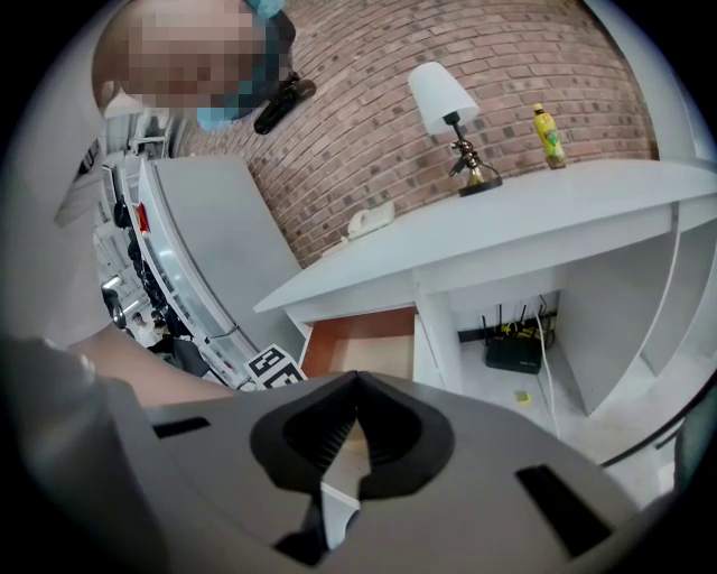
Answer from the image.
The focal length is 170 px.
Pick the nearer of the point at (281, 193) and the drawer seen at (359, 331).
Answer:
Should be the drawer seen at (359, 331).
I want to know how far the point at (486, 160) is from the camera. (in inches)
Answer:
I'd say 18.0 in.
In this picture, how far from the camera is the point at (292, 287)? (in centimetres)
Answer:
Its depth is about 33.6 cm.
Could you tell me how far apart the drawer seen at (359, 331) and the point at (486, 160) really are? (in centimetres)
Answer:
I get 76.1 cm.
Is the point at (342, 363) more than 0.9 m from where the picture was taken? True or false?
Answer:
false
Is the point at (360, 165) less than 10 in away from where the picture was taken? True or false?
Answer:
false
